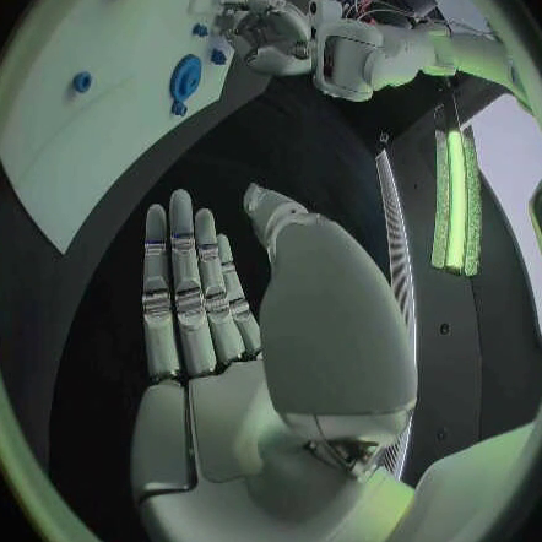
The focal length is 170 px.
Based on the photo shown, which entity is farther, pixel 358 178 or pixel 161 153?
pixel 358 178

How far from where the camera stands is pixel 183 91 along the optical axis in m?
0.163

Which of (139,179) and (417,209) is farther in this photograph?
(417,209)

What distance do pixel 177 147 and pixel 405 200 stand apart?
2.314 m

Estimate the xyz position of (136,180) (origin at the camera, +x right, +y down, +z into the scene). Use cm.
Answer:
(-23.0, -12.1, 21.0)

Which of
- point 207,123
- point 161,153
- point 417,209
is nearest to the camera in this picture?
point 161,153

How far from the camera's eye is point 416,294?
1.109 metres

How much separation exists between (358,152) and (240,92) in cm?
211.8

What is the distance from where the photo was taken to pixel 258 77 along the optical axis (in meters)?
0.413

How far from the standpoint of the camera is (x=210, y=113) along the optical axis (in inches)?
12.50

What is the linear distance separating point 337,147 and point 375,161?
1.605 meters

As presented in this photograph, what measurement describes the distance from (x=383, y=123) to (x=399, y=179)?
1.058 meters

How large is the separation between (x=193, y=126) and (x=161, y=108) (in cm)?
14.6

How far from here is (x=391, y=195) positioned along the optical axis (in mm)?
1787

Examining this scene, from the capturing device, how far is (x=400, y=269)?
1.329m

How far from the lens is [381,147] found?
2.293 m

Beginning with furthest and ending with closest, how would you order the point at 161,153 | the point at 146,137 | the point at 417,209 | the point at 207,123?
the point at 417,209 > the point at 207,123 > the point at 161,153 > the point at 146,137

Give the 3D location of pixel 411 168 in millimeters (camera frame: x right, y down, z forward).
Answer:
(1949, -1117, 1617)

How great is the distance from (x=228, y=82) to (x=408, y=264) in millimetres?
1773

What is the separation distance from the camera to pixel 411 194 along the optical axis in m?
1.513

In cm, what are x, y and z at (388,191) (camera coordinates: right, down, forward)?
(164.2, -87.4, 186.5)

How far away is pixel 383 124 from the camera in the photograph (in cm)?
202.4
